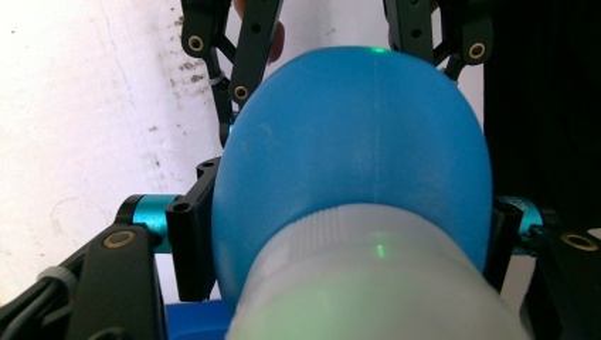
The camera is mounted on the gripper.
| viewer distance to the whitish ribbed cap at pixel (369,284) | 2 inches |
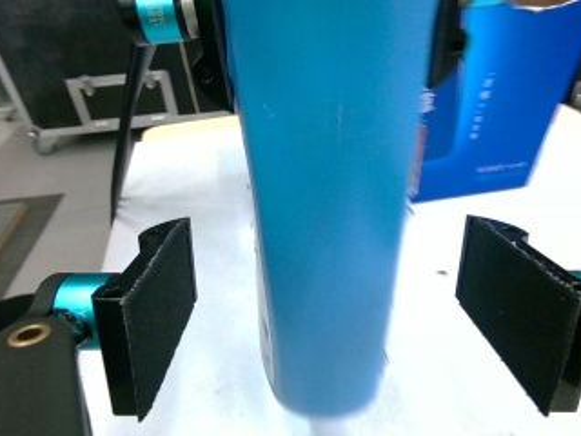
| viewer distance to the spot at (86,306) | 3 inches |
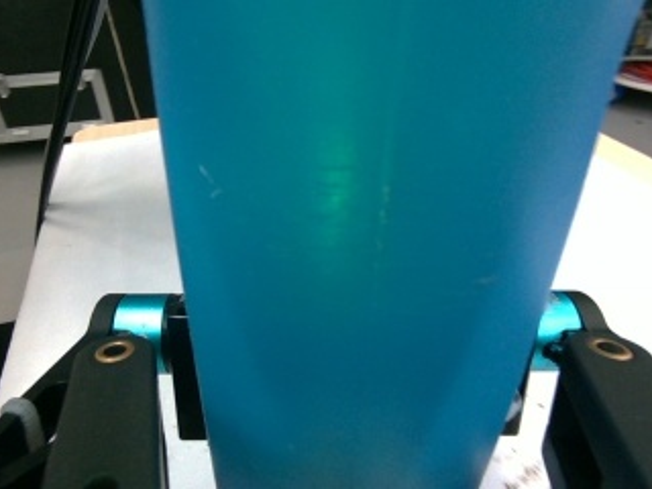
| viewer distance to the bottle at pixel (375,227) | 2 inches |
